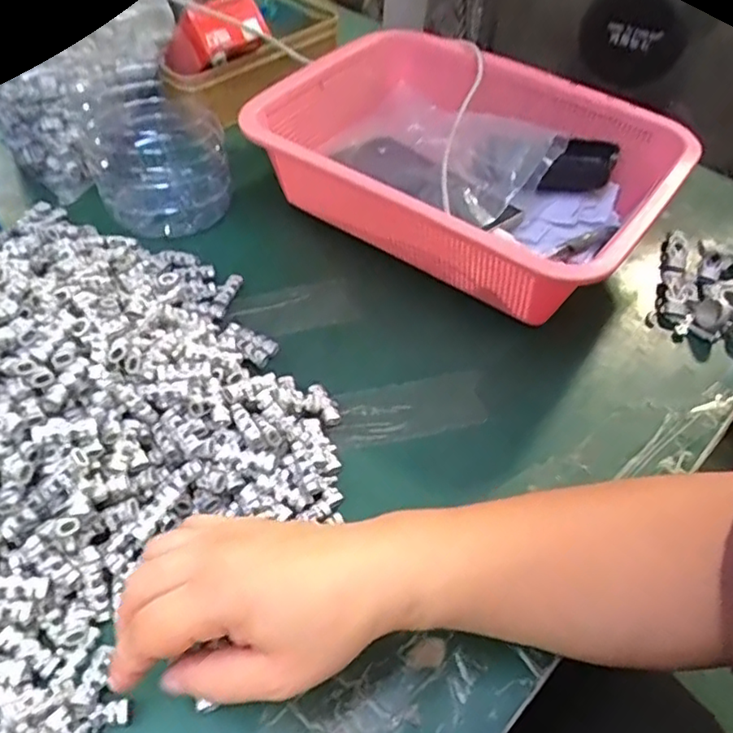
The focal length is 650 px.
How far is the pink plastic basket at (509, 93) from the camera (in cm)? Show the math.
Opposite edges: (282, 78), (631, 253)
Actual size ≈ 31.6 cm
Apparent size = √((631 − 282)² + (253 − 78)²) = 390 px
Distance from the camera = focal length × actual size ÷ apparent size = 650 × 31.6 ÷ 390 = 52.7 cm
